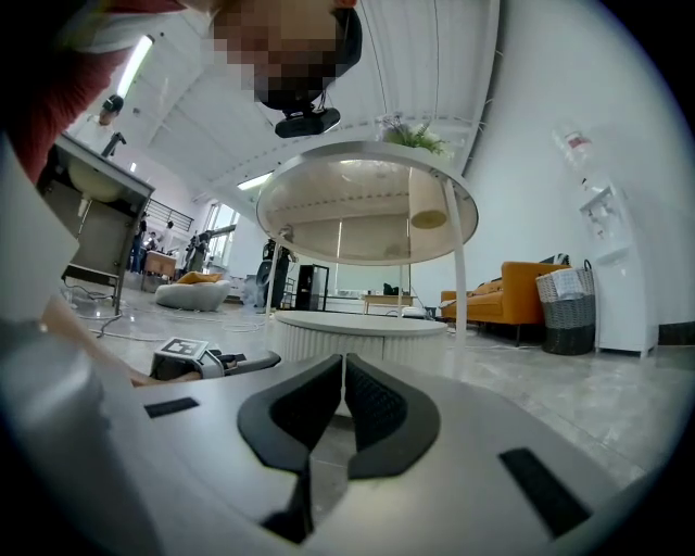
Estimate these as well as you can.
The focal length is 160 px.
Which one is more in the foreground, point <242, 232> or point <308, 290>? Point <308, 290>.
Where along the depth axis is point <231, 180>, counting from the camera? About 3.00 m.
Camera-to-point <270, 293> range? About 0.50 m.
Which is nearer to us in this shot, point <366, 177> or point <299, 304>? Point <366, 177>.
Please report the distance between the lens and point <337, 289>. About 3.81 m.
